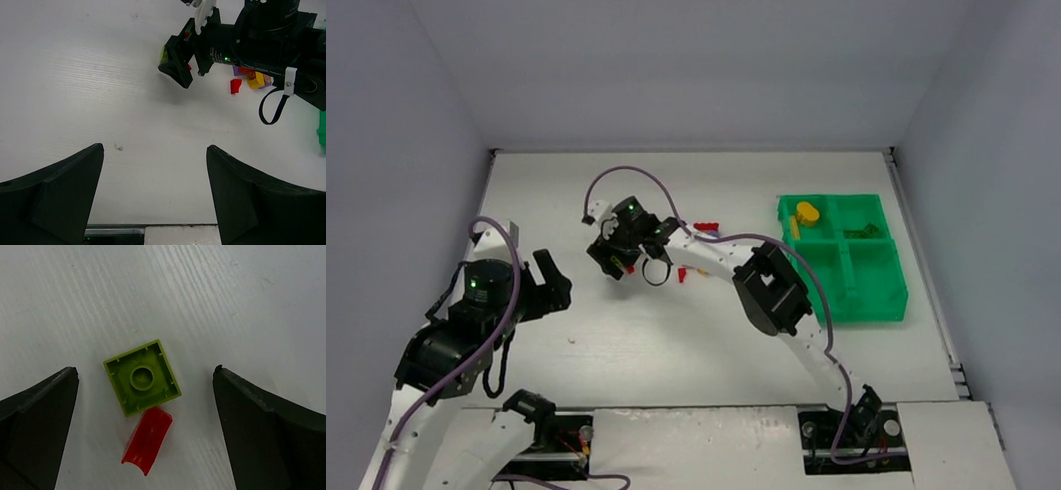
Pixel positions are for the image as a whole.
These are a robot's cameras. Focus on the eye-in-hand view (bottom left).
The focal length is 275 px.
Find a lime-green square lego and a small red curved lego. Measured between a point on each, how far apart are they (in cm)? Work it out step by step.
Lime-green square lego: pixel (141, 385), depth: about 14.6 cm
Small red curved lego: pixel (146, 439), depth: about 15.1 cm
Difference across the image: about 3.1 cm
Depth difference = 15.1 - 14.6 = 0.5 cm
Straight-line distance = sqrt(difference across the image^2 + depth difference^2) = sqrt(3.1^2 + 0.5^2) = 3.1 cm
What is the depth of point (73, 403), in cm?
14.4
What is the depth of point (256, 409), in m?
0.09
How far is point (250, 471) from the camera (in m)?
0.10
